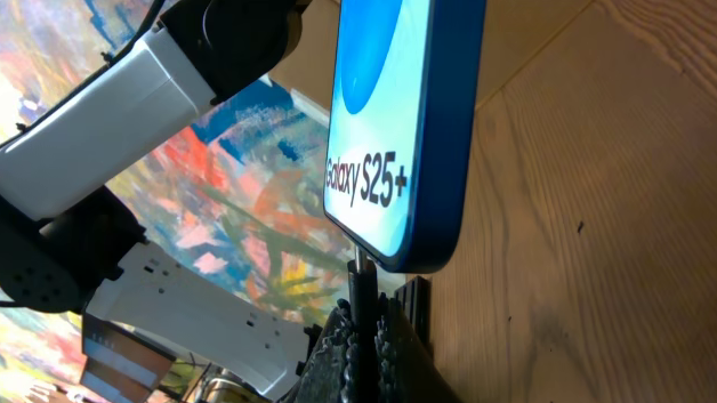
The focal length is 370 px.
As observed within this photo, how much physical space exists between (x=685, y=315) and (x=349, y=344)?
0.987 feet

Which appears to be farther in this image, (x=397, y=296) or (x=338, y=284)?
(x=338, y=284)

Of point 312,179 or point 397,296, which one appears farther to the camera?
point 312,179

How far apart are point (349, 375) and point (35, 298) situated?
1.094 ft

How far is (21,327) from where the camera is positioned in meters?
2.189

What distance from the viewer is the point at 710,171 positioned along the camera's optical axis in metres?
0.298

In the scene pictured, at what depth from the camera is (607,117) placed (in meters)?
0.429

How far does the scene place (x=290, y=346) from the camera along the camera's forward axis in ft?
1.223

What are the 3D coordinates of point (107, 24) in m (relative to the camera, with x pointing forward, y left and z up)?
(0.771, 0.530, 0.375)

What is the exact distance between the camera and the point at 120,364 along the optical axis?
64.89 inches

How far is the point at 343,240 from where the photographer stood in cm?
110.3

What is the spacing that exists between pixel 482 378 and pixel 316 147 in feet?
2.169

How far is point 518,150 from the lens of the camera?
54.9 centimetres

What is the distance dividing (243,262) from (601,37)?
1.128 meters

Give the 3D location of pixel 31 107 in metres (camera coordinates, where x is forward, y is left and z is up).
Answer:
(0.943, 0.846, 0.242)

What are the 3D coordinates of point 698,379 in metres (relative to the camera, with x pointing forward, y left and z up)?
(0.237, -0.216, -0.113)

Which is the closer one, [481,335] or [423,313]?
[481,335]

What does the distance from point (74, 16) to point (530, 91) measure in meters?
0.926

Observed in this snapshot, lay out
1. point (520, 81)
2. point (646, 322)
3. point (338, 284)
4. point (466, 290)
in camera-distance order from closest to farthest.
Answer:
1. point (646, 322)
2. point (466, 290)
3. point (520, 81)
4. point (338, 284)

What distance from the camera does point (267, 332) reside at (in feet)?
1.202

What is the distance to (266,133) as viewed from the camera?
912mm

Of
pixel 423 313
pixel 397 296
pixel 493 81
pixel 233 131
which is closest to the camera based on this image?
pixel 423 313

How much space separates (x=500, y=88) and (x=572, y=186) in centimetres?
36.3
